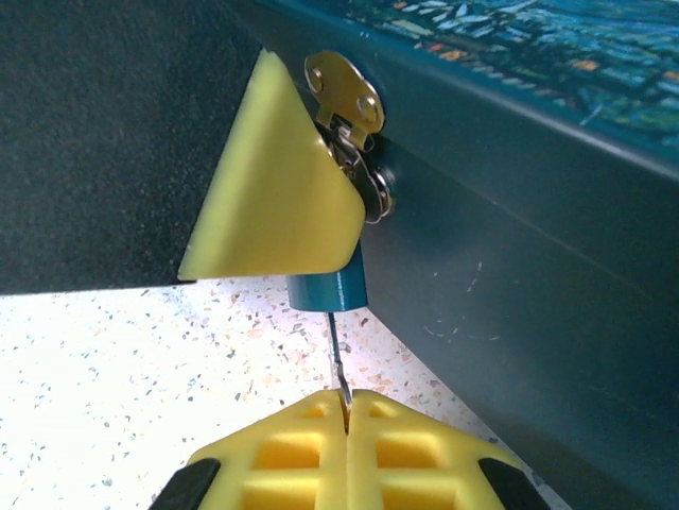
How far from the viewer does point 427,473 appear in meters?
0.060

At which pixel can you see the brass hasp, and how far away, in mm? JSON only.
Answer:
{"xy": [343, 92], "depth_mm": 74}

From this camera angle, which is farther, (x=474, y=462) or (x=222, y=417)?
(x=222, y=417)

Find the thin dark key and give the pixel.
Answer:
(337, 362)

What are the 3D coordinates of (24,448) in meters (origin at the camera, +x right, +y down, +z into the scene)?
(-0.122, 0.073, 0.158)

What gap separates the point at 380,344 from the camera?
147 millimetres

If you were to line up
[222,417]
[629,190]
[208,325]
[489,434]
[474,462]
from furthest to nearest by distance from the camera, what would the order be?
[208,325], [222,417], [489,434], [474,462], [629,190]

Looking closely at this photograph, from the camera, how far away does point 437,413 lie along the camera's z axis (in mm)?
130

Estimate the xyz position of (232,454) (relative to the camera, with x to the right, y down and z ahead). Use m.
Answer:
(-0.017, 0.031, 0.066)

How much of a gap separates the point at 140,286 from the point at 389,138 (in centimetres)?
4.7

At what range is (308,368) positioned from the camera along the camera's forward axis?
149mm

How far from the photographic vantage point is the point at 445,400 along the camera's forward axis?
5.18 inches

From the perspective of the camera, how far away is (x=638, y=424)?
0.064 m

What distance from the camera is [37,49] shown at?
0.045 m

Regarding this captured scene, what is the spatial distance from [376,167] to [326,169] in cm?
1.7

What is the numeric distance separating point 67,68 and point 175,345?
0.139 metres

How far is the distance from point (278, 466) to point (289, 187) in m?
0.049

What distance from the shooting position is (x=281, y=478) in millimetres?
60

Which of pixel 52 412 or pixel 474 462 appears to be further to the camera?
pixel 52 412
